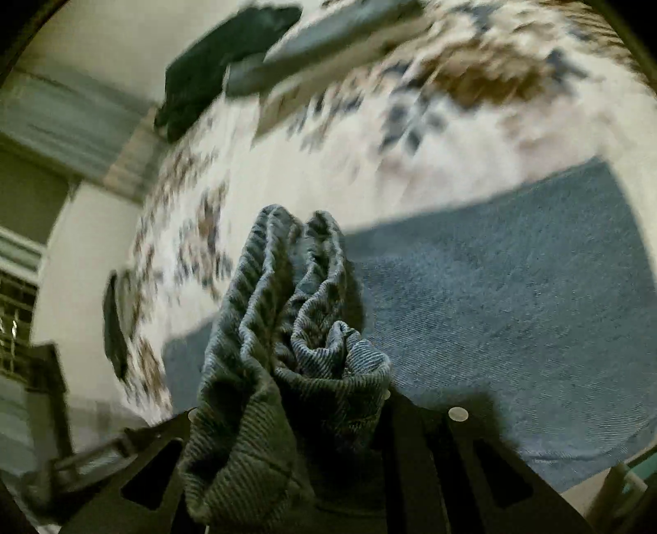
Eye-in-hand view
**So how far away from us is the spot at pixel <164, 304> in this picture? Tell me briefly.**
The depth is 45.9 centimetres.

**So how far away from us is the spot at pixel <155, 271> in this picture? Tell me briefly.**
The depth is 55.6 centimetres.

**So how far away from us is the spot at pixel <419, 362> in this picture? Tell me briefly.**
The depth is 15.4 centimetres.

**So how far away from us is the spot at pixel <518, 419> in this picture? Tell me briefly.**
The depth is 10.4 centimetres.

**So how far away from us is the spot at pixel <345, 111> in this picture? Tell me briefly.**
The depth is 24.7 centimetres.

**So how far away from us is the spot at pixel <144, 362> in this picture? Tell me briefly.**
The depth is 50.8 centimetres.

